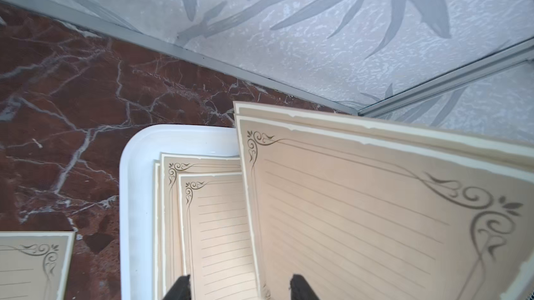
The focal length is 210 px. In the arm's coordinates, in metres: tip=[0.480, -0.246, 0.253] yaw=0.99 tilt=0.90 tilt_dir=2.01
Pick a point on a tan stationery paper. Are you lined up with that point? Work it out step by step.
Tan stationery paper: pixel (1, 273)
Going straight down, the gripper lands at: (145, 247)
Error right in the picture ≈ -0.133 m
Error up in the picture ≈ -0.017 m
Picture right, in the arm's axes = (cos(yaw), sin(yaw)) = (cos(0.99), sin(0.99)) = (0.549, 0.836)
Picture up, in the arm's axes = (-sin(yaw), cos(yaw)) = (-0.836, 0.549)
Move = error right × picture right + error up × picture up = -0.133 × (0.549, 0.836) + (-0.017) × (-0.836, 0.549) = (-0.059, -0.121) m
New position = tip + move = (0.480, -0.246) + (-0.059, -0.121) = (0.421, -0.367) m
Length of the move = √((-0.059)² + (-0.121)²) = 0.135 m
Lined up (within 0.02 m)? 0.135 ≥ 0.02, so no
